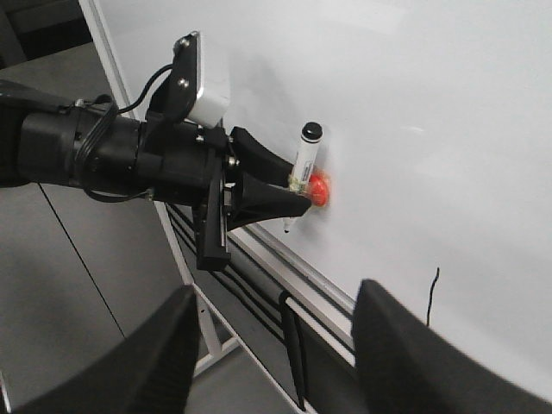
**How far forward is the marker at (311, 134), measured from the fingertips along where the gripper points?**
0.195m

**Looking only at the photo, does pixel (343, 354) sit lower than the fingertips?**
Yes

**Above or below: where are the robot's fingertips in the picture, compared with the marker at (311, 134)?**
Below

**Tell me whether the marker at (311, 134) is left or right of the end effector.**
Right

